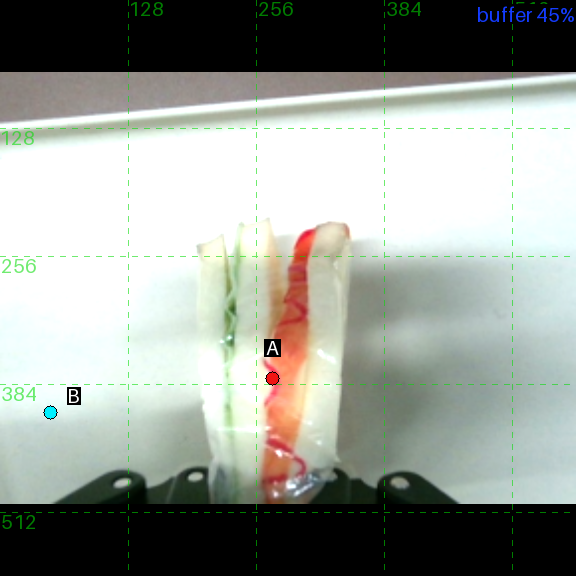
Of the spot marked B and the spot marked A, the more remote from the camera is the spot marked B.
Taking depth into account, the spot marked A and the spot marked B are 14.6 cm apart.
